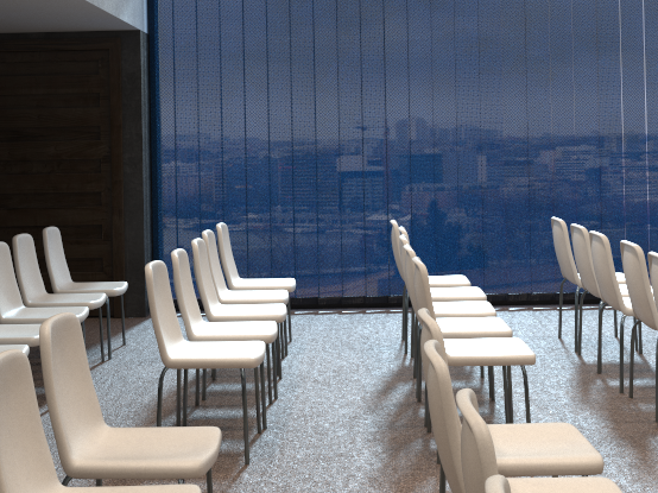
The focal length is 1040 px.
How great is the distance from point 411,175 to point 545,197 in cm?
118

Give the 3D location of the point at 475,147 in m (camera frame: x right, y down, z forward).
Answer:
(1.28, -0.86, 9.03)

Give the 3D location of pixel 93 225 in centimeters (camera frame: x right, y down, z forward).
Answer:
(-203, -19, 898)

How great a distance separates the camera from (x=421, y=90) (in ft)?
29.5

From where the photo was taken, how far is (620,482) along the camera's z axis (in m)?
4.52

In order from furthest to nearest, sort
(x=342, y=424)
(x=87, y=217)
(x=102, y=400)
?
(x=87, y=217)
(x=102, y=400)
(x=342, y=424)

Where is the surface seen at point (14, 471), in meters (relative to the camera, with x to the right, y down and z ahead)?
(-0.85, 0.60, 2.91)

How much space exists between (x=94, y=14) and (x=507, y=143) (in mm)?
3662

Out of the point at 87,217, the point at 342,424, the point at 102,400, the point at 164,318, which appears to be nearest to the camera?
the point at 164,318

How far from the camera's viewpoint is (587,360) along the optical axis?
22.8 ft

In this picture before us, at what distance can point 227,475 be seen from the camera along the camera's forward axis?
472 cm

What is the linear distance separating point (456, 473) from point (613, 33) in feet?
23.0

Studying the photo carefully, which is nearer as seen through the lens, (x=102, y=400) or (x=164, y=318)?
(x=164, y=318)

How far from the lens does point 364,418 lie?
5.62 m

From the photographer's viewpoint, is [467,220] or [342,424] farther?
[467,220]

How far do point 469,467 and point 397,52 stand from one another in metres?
7.08

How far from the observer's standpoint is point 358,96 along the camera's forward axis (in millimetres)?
9011

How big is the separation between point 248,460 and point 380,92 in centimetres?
479

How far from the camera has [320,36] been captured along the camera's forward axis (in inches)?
352

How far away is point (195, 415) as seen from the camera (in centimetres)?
576

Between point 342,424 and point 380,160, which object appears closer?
point 342,424

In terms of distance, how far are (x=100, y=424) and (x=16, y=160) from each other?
18.8 ft

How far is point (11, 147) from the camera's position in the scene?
8904mm
